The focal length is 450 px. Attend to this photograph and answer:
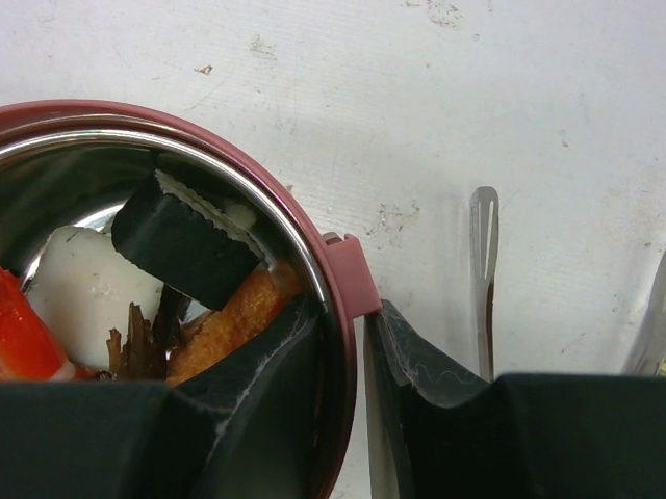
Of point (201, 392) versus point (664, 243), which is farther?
point (664, 243)

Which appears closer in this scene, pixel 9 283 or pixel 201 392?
pixel 201 392

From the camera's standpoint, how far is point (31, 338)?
0.138 m

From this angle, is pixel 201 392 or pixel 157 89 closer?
pixel 201 392

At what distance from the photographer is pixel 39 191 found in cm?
15.2

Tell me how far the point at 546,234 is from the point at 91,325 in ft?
0.855

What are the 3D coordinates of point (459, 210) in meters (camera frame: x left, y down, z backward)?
(-0.081, -0.025, -0.287)

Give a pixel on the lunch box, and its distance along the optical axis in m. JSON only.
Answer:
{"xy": [326, 272], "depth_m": 0.128}

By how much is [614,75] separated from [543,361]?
19.8cm

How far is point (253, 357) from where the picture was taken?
92 millimetres

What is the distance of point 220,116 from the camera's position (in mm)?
287

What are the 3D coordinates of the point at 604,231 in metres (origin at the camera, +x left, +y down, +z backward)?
(-0.179, -0.012, -0.289)

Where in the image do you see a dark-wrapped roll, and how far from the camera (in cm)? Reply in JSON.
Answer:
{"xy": [182, 239], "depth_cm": 13.7}

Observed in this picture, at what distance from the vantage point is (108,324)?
5.92 inches

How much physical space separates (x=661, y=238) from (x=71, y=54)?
40.0 cm

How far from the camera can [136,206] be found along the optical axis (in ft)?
0.452

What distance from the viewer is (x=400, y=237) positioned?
28.5 centimetres

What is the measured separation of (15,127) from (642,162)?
340 mm

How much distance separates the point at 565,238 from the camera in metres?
0.288
